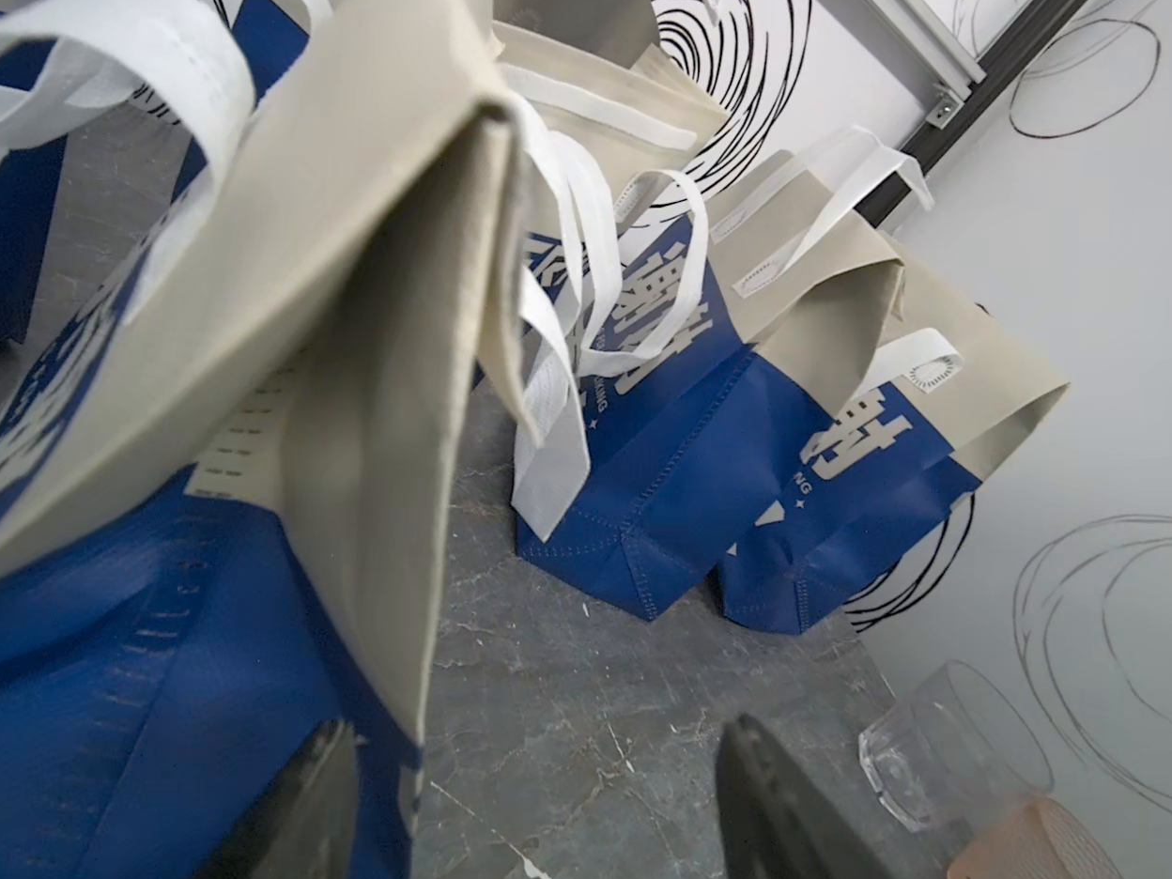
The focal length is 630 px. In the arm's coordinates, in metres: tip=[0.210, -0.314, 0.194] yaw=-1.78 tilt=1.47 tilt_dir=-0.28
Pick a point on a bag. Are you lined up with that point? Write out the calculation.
Bag: at (923, 437)
Spot straight below the gripper: (409, 840)
Error right in the picture ≈ 0.310 m
Error up in the picture ≈ 0.280 m
Picture right, in the arm's axes = (cos(yaw), sin(yaw)) = (cos(-1.78), sin(-1.78)) = (-0.208, -0.978)
Picture up, in the arm's axes = (-sin(yaw), cos(yaw)) = (0.978, -0.208)
Move = error right × picture right + error up × picture up = 0.310 × (-0.208, -0.978) + 0.280 × (0.978, -0.208) = (0.209, -0.361) m
Target = tip + move = (0.210, -0.314) + (0.209, -0.361) = (0.419, -0.675) m
Length of the move = √(0.209² + (-0.361)²) = 0.417 m
Lined up (within 0.02 m)? 0.417 ≥ 0.02, so no
